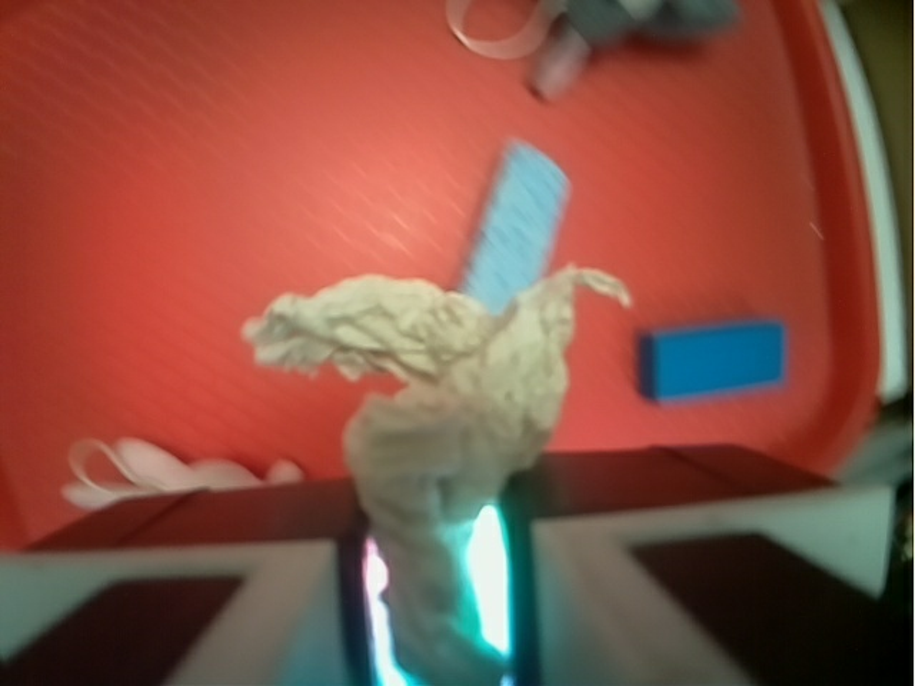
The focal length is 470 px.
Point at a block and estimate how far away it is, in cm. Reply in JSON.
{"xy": [711, 359], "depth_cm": 18.6}
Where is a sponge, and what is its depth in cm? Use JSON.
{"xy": [515, 229], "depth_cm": 16.7}
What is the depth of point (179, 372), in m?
0.178
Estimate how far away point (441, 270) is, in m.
0.183
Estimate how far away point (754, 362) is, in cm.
18.8
